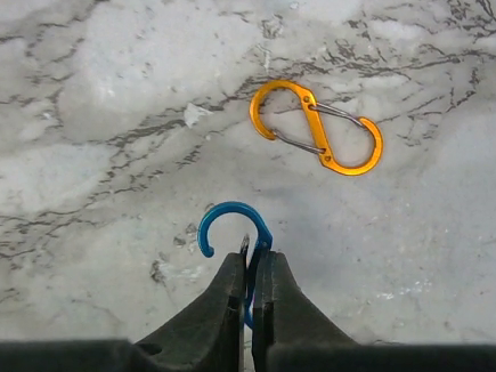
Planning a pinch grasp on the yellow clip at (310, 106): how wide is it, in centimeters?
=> 1.8
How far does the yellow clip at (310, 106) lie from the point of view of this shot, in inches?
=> 6.4
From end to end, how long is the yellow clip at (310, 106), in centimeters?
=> 5.1
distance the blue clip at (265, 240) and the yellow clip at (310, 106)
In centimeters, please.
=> 5.2
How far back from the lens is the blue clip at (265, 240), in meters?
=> 0.147
